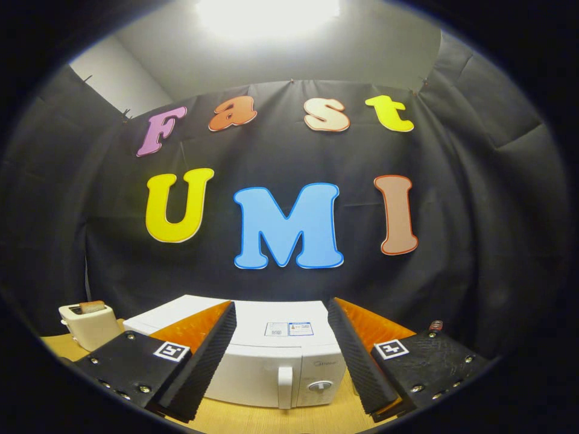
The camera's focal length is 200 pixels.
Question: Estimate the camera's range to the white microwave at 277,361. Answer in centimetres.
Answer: Roughly 21.1 centimetres

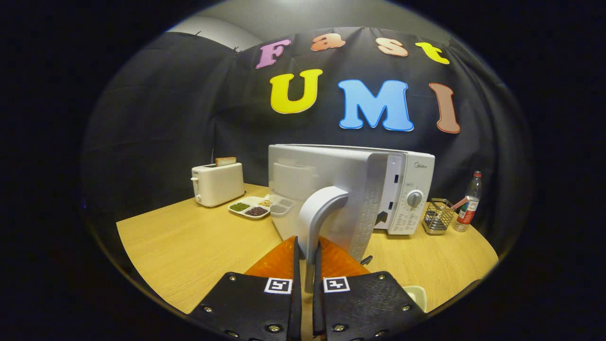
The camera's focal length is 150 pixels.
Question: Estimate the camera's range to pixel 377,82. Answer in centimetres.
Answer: Roughly 54.1 centimetres

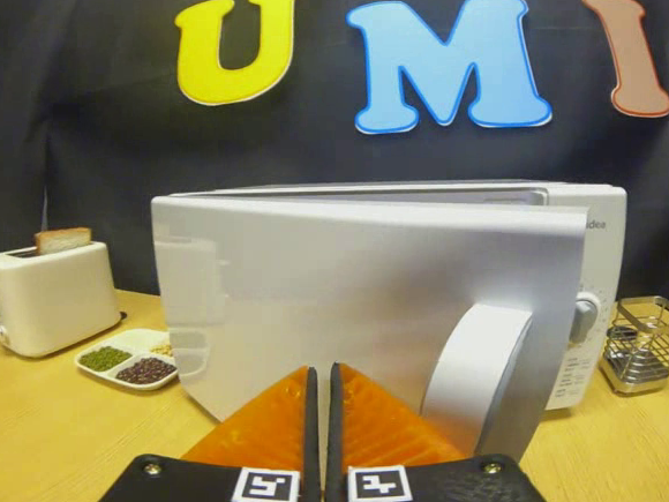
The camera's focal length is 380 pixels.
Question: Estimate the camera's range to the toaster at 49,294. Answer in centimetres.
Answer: Roughly 41.2 centimetres

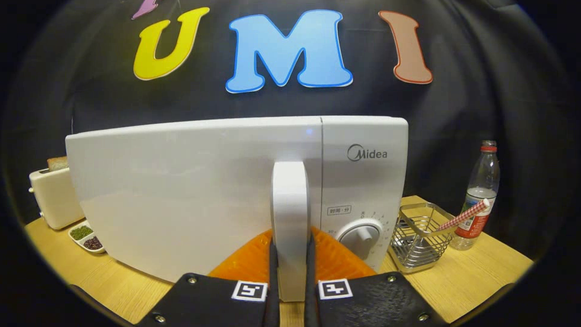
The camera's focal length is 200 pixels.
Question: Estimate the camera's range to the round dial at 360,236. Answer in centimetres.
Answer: Roughly 13.8 centimetres

